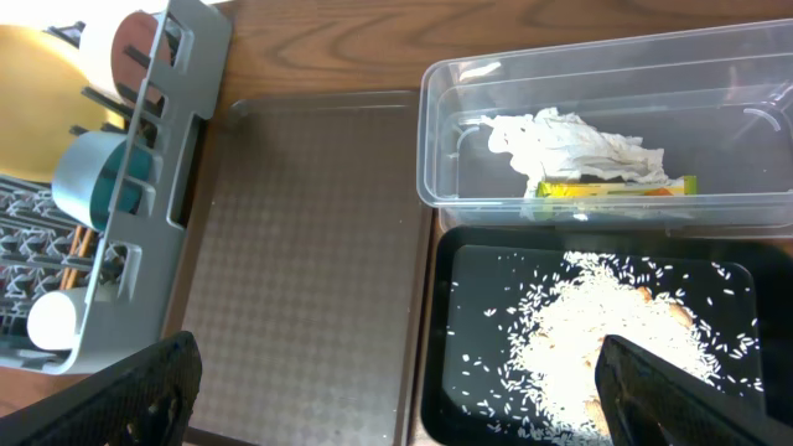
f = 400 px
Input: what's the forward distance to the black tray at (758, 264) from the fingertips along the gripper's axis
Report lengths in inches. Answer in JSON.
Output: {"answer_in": 8.3}
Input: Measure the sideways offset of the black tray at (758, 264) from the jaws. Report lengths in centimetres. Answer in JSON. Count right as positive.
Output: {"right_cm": 29.7}
